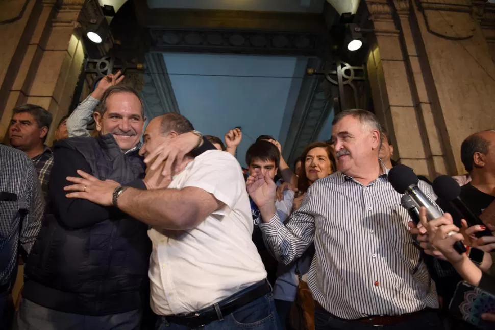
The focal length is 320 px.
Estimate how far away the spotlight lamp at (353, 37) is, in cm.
447.7
